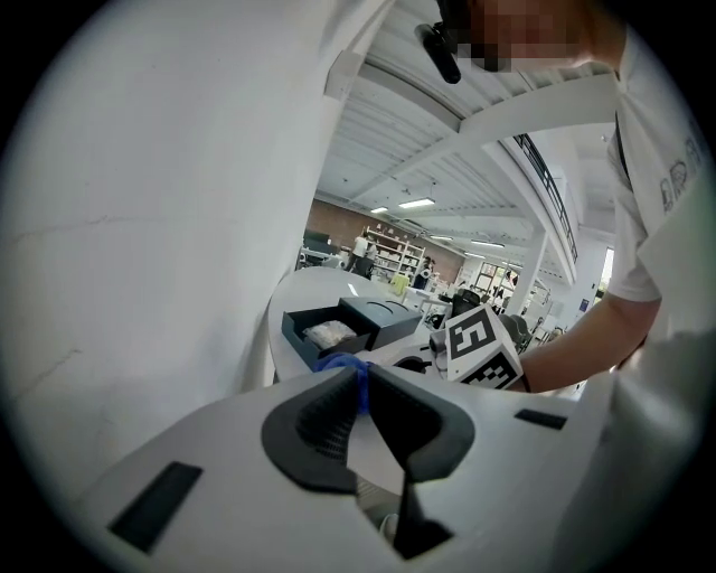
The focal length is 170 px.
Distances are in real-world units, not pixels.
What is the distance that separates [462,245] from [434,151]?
10.858 ft

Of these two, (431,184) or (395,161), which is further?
(431,184)

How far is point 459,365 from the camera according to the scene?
0.454ft

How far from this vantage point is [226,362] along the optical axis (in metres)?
0.162

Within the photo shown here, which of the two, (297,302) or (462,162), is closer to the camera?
(297,302)

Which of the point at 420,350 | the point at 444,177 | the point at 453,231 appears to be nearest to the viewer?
the point at 420,350

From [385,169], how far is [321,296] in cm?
324.4

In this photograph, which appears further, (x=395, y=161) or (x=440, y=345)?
(x=395, y=161)

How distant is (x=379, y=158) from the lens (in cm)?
250.9

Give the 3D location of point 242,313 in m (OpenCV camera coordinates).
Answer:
(-0.167, 0.041, 0.213)

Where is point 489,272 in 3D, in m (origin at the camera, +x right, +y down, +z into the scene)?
(3.599, -0.360, 3.972)

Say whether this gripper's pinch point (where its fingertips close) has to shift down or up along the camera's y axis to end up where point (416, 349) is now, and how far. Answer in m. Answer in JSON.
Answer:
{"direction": "down", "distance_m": 0.044}

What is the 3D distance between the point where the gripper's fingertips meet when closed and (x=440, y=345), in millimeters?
125

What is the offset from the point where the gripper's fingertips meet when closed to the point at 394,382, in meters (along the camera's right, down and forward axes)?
(0.011, -0.002, -0.029)

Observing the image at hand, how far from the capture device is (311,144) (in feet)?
1.320

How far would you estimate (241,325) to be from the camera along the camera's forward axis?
8.35 inches

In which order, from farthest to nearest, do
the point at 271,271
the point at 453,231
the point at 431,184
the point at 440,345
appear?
the point at 453,231
the point at 431,184
the point at 271,271
the point at 440,345

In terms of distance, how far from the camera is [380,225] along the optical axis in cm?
475.5

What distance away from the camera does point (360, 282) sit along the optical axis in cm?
101.1

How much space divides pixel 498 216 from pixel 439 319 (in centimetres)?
236.5

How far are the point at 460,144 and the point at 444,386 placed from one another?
2.241 metres

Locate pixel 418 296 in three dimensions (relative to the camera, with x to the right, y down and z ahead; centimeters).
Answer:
(96.0, 16.7, 260.2)

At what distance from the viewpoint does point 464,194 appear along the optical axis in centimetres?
264.8

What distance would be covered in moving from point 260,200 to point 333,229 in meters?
5.071

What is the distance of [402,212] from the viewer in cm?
421.8

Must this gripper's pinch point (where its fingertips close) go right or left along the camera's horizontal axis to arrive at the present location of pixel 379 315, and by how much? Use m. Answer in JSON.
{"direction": "right", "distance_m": 0.046}

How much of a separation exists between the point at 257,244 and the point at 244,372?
220mm
